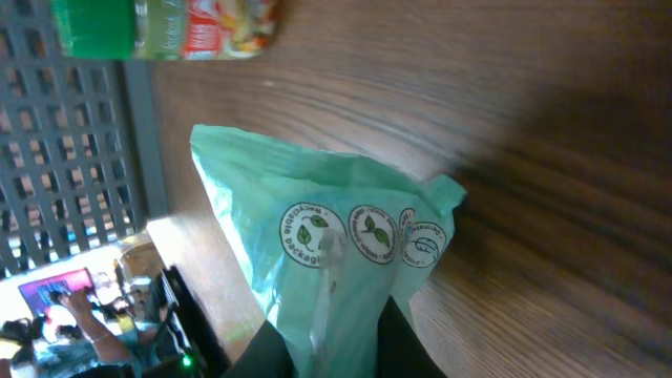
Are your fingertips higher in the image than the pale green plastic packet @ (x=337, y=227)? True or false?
false
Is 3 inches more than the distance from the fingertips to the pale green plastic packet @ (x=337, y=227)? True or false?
true
